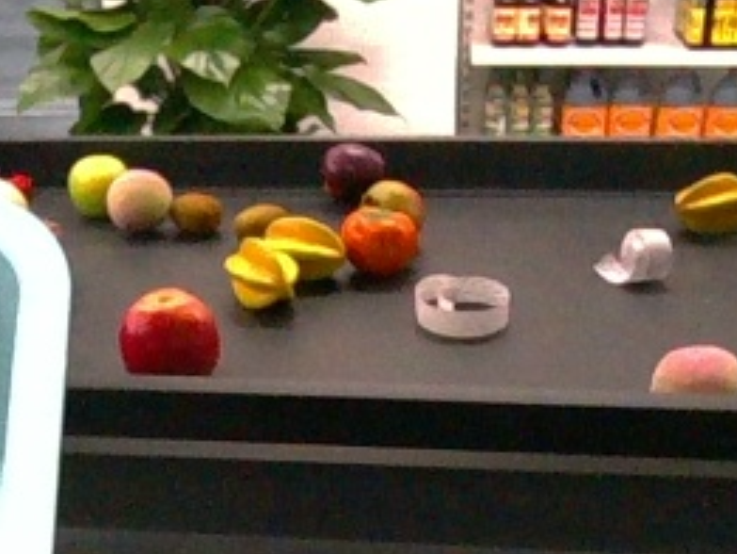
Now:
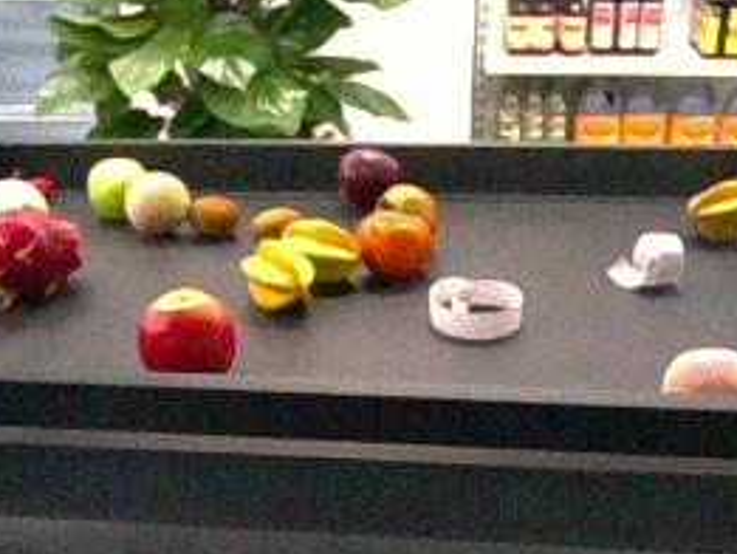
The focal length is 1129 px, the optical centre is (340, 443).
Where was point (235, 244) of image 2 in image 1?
[219, 242]
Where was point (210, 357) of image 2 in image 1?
[193, 359]
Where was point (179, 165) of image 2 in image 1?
[161, 162]
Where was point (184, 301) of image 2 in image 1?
[167, 301]
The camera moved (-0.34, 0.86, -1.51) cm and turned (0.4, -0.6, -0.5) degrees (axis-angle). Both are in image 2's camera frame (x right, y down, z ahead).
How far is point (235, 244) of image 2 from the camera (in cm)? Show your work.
In image 1: (219, 242)
Lens distortion: small
Without the rotation = (219, 242) rotated by (-0.4, 0.6, 0.5) degrees = (233, 249)
Shift in y = 249 - 244 = 5 px, too small to triangulate
Estimated depth: about 138.7 cm
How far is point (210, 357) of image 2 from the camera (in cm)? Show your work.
In image 1: (193, 359)
Lens distortion: small
Without the rotation = (193, 359) rotated by (-0.4, 0.6, 0.5) degrees = (206, 366)
Shift in y = 366 - 357 = 9 px, too small to triangulate
Estimated depth: about 106.2 cm
